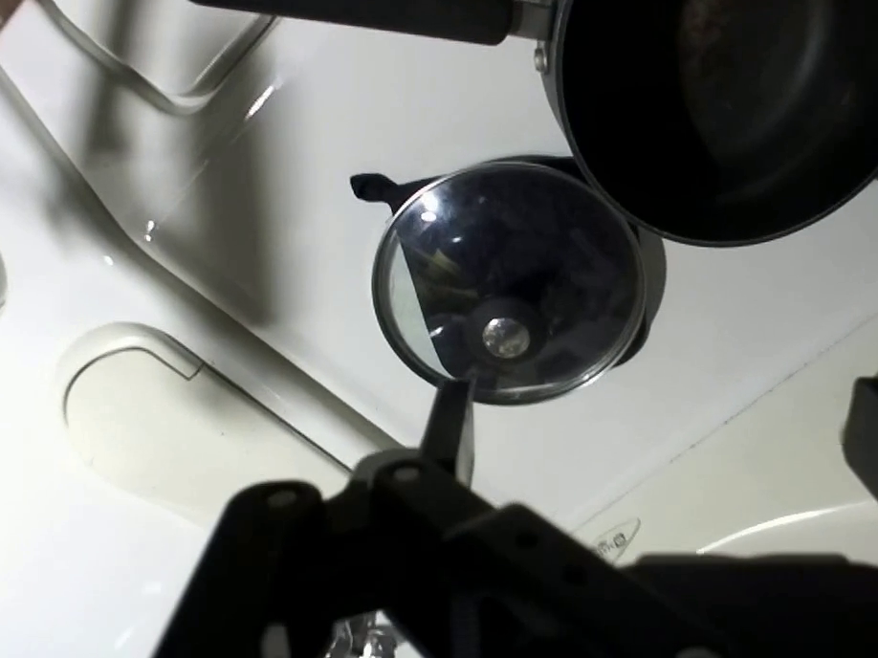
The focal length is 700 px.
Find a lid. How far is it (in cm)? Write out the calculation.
Pixel: (509, 267)
Opposite edges: (376, 310), (639, 256)
Size in pixels = √((639 - 376)² + (310 - 256)²) = 268 px
Physical size ≈ 18.9 cm
Distance from the camera = focal length · physical size / size in pixels = 700 · 18.9 / 268 = 49.4 cm
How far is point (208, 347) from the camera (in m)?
0.498
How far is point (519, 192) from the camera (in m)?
0.457
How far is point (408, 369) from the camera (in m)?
0.527
